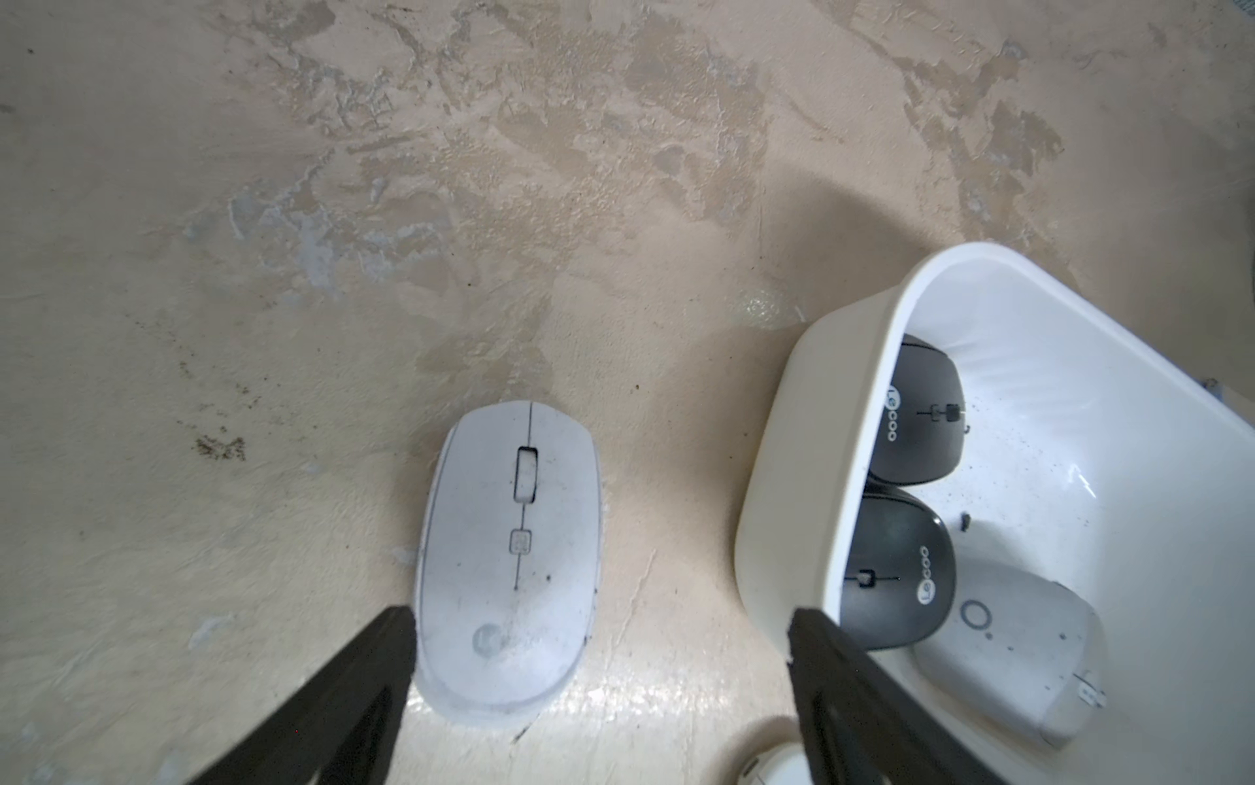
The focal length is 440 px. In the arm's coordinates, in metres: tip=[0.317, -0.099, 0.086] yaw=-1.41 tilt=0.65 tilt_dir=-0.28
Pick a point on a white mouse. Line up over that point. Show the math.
White mouse: at (512, 532)
Going straight down, the gripper lands at: (566, 572)
Gap right in the image ~ -0.016 m
Gap up in the image ~ 0.012 m
Image right, in the arm's axes = (cos(yaw), sin(yaw)) = (cos(-1.41), sin(-1.41)) = (0.160, -0.987)
Image up, in the arm's axes = (-sin(yaw), cos(yaw)) = (0.987, 0.160)
Move = gap right * image right + gap up * image up = -0.016 * (0.160, -0.987) + 0.012 * (0.987, 0.160) = (0.009, 0.018) m
Goal = tip + move = (0.317, -0.099) + (0.009, 0.018) = (0.326, -0.081) m
Length of the move = sqrt(0.009**2 + 0.018**2) = 0.02012 m
Lined up to begin with (within 0.02 m)? 0.02012 >= 0.02, so no
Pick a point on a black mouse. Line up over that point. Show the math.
Black mouse: at (899, 565)
Going straight down, the gripper lands at: (566, 572)
Gap right in the image ~ 0.127 m
Gap up in the image ~ -0.008 m
Image right, in the arm's axes = (cos(yaw), sin(yaw)) = (cos(-1.41), sin(-1.41)) = (0.160, -0.987)
Image up, in the arm's axes = (-sin(yaw), cos(yaw)) = (0.987, 0.160)
Move = gap right * image right + gap up * image up = 0.127 * (0.160, -0.987) + (-0.008) * (0.987, 0.160) = (0.012, -0.127) m
Goal = tip + move = (0.317, -0.099) + (0.012, -0.127) = (0.329, -0.226) m
Length of the move = sqrt(0.012**2 + (-0.127)**2) = 0.128 m
Lined up to begin with (within 0.02 m)? 0.128 >= 0.02, so no
